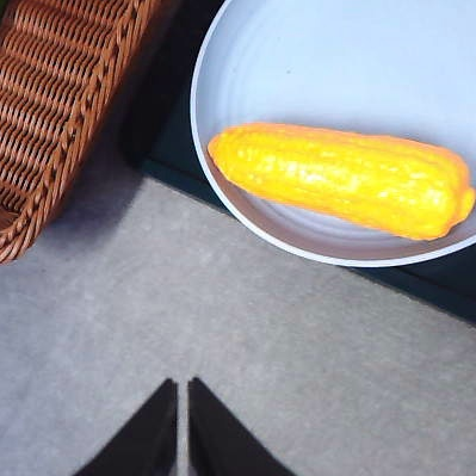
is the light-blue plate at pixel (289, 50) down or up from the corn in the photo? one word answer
up
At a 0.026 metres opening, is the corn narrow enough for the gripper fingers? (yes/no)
no
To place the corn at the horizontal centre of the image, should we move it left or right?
left
